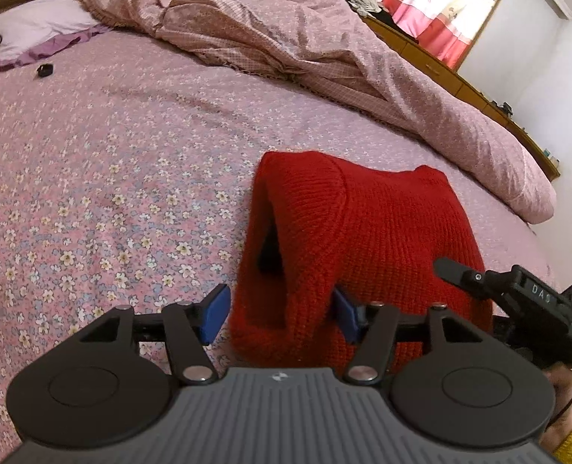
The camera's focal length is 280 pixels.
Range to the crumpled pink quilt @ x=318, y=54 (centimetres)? approximately 47.7 cm
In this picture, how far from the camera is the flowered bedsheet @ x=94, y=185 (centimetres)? approximately 19.9 cm
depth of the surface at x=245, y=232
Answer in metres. approximately 0.235 m
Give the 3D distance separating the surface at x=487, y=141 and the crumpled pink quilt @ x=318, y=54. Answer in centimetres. approximately 52.3 cm
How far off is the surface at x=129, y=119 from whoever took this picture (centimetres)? approximately 27.3 cm
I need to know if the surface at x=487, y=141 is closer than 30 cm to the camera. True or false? false
